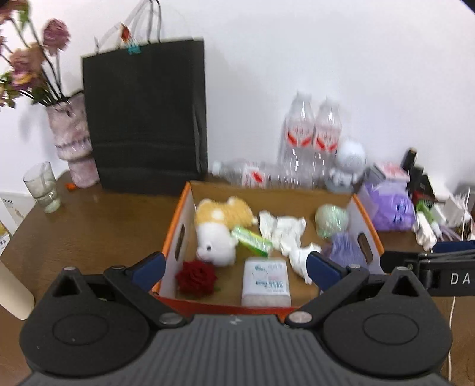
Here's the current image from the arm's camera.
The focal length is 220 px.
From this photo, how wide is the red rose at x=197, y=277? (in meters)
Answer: 0.057
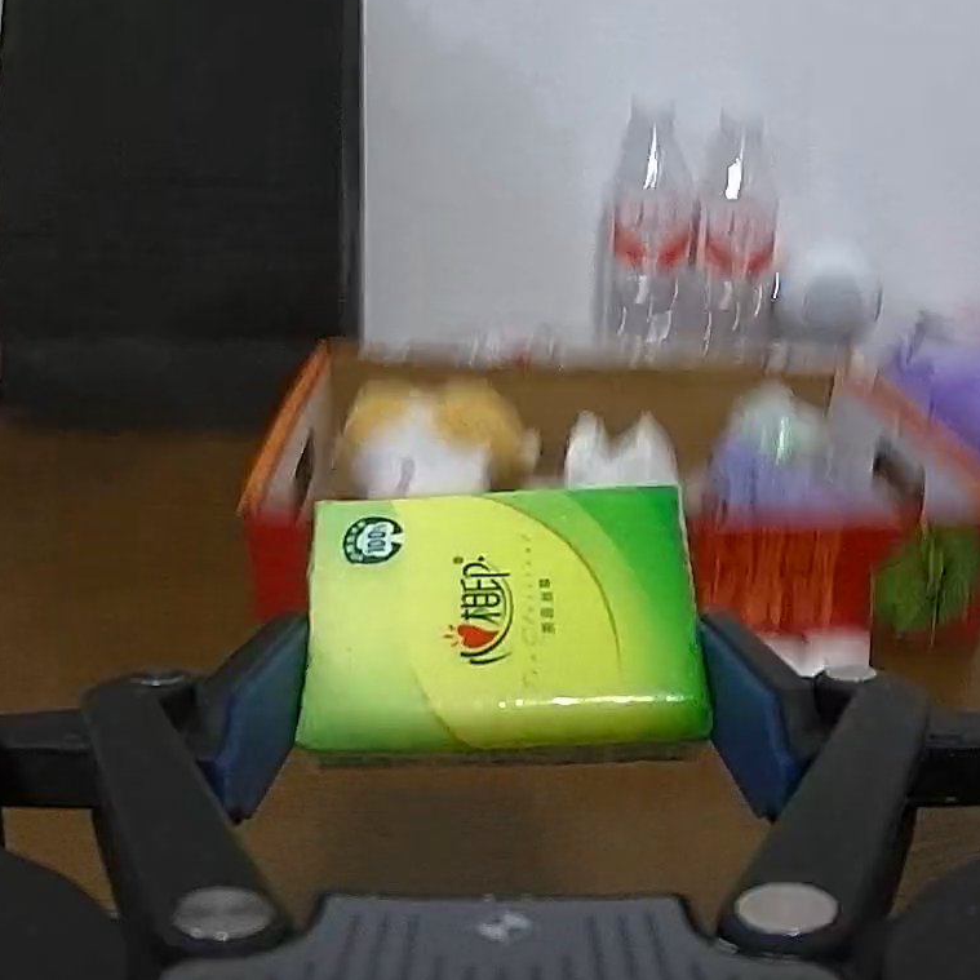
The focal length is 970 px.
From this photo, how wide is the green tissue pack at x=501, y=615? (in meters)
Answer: 0.059
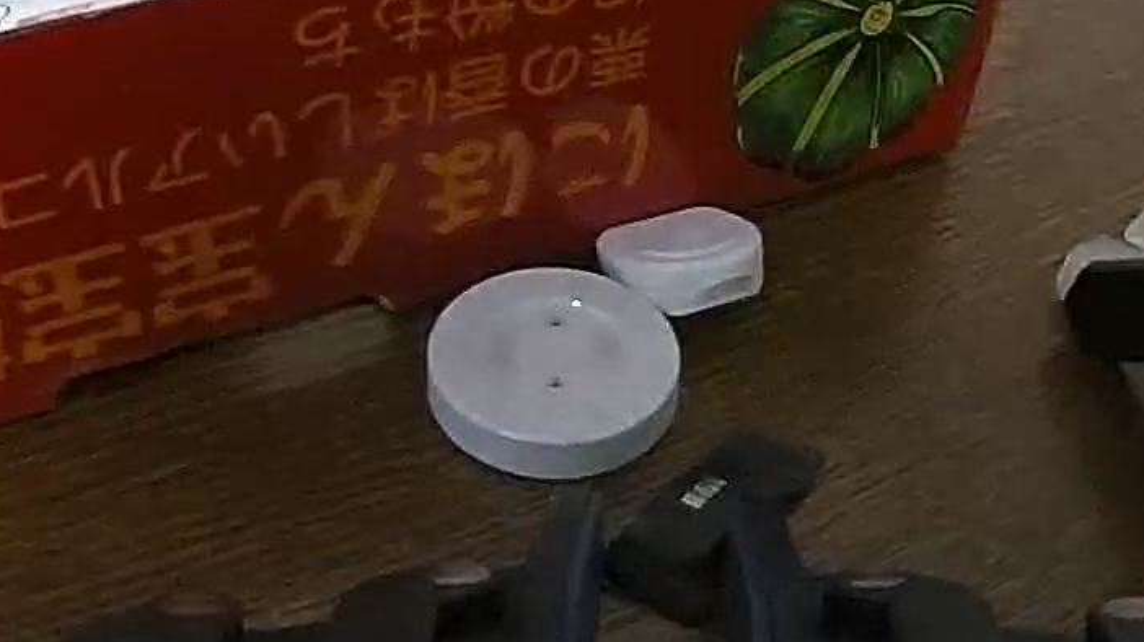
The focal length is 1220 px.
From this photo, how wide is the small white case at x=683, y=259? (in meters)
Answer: 0.026
